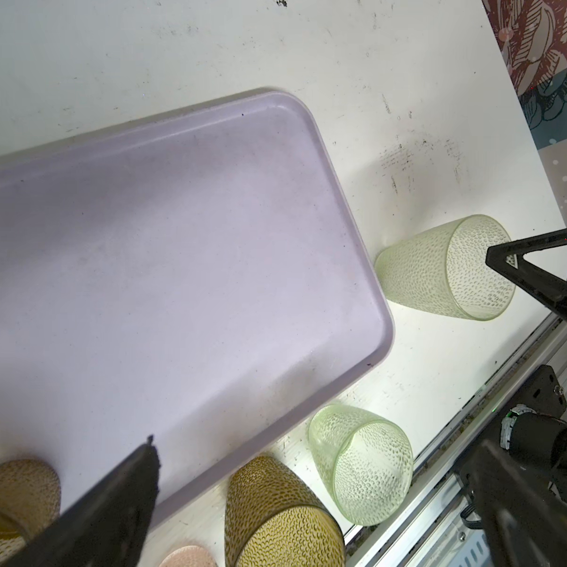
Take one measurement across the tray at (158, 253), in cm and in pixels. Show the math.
Physical size ≈ 27.6 cm
Opposite edges: (54, 147), (158, 519)
Size in the image = √((158 − 54)² + (519 − 147)²) = 386 px
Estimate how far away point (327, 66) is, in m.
0.332
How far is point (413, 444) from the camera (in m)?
0.357
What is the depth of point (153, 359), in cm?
25.7
